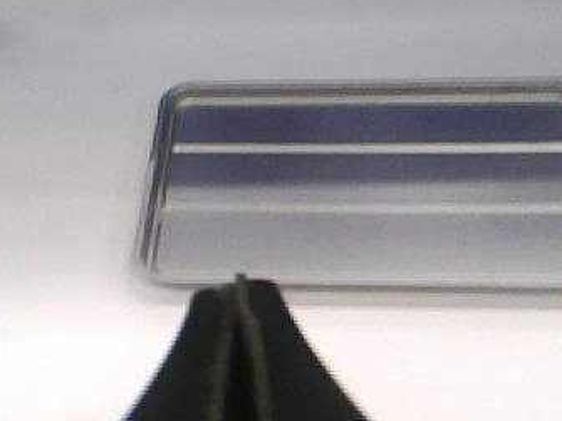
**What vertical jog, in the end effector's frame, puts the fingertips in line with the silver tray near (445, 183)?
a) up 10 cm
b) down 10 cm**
b

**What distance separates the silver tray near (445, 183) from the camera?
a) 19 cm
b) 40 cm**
b

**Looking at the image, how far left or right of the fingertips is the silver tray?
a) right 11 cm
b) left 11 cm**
a

